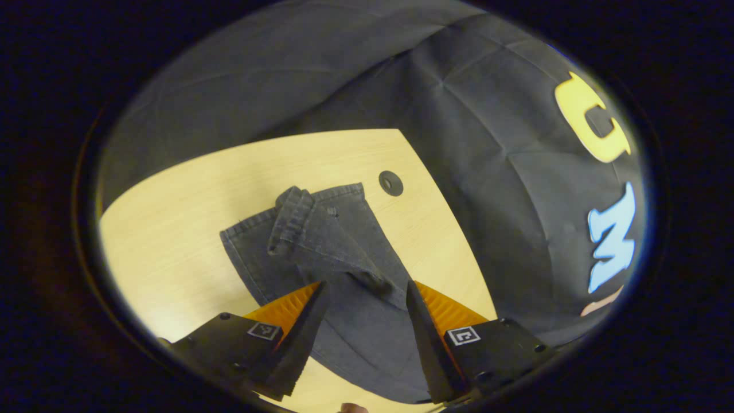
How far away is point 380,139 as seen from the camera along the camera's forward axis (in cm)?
46.4

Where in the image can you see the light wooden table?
[172,206]

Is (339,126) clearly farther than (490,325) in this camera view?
Yes

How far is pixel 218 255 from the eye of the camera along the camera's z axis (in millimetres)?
180

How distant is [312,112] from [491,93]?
3.232 feet

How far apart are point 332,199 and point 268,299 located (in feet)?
0.664

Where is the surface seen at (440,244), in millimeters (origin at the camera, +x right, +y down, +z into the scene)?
(174, 94, 410)

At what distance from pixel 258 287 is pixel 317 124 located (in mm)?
1237

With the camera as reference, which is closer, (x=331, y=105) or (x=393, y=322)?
(x=393, y=322)

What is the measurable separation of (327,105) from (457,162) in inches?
34.32

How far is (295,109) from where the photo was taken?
84.0 cm

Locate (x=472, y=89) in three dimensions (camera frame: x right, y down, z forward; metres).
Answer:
(0.407, -0.534, 0.479)

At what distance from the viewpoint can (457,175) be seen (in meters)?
0.644

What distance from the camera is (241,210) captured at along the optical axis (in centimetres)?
22.3

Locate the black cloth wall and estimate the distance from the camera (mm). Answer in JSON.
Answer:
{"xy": [487, 143], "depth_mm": 520}

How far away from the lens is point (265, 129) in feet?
2.786

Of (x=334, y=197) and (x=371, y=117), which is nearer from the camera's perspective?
(x=334, y=197)

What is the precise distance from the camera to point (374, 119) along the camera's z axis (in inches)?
35.98

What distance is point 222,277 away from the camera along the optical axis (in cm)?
17.1
